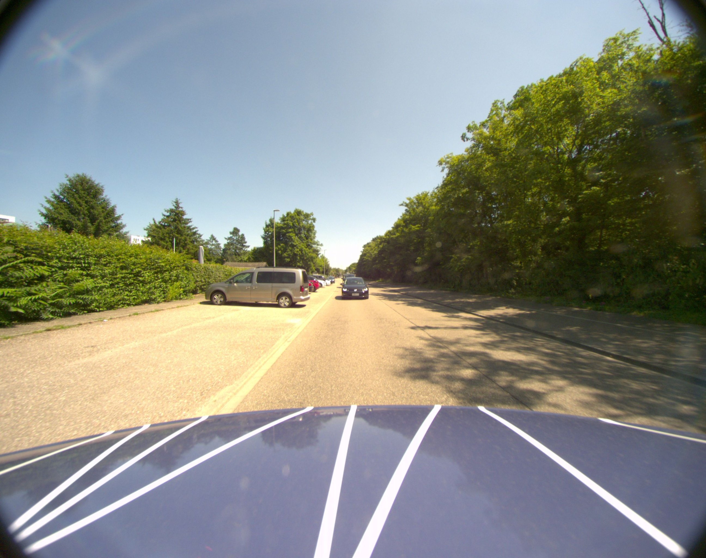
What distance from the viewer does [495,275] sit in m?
17.8

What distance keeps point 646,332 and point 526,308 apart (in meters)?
4.66

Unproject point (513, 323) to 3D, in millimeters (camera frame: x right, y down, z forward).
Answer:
(5440, 1406, 8496)

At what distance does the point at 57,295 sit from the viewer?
22.0 ft

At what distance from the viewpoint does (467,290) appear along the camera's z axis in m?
20.3

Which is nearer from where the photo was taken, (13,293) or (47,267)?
(13,293)

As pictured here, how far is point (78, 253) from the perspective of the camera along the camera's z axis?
7793 millimetres

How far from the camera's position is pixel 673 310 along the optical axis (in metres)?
7.45

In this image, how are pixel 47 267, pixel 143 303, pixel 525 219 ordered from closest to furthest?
pixel 47 267 → pixel 143 303 → pixel 525 219

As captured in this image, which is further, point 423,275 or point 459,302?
point 423,275

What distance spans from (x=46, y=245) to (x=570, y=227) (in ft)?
60.0

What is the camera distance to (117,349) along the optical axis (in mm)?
5217

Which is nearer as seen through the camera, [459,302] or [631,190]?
[631,190]

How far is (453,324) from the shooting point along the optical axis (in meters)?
8.31

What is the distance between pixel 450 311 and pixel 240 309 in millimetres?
9768

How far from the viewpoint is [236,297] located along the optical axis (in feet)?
36.6

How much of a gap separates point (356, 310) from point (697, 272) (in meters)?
11.6

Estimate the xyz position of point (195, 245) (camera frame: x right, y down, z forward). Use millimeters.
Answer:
(-22840, -5185, 35672)

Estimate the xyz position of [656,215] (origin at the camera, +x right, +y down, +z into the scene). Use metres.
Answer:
(8.67, -1.88, 7.10)

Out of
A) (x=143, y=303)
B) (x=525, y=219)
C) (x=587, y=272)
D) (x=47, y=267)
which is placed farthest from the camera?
(x=525, y=219)

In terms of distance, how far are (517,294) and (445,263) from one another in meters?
10.9

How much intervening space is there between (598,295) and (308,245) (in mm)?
43501

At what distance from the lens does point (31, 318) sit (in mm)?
6431
